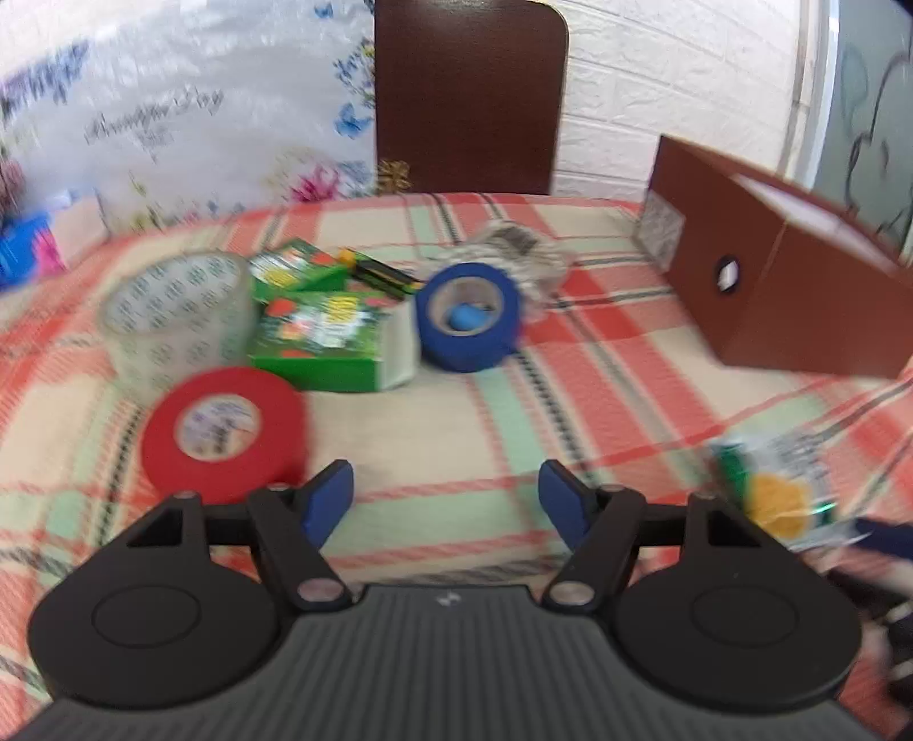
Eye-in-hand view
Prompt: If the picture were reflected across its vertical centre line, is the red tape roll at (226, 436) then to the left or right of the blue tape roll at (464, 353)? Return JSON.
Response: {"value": "right"}

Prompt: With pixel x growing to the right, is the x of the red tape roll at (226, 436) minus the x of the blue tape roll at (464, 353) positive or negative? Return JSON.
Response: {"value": "negative"}

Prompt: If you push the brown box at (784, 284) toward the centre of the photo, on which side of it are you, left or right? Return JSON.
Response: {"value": "right"}

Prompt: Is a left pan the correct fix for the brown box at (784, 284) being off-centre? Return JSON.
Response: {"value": "no"}

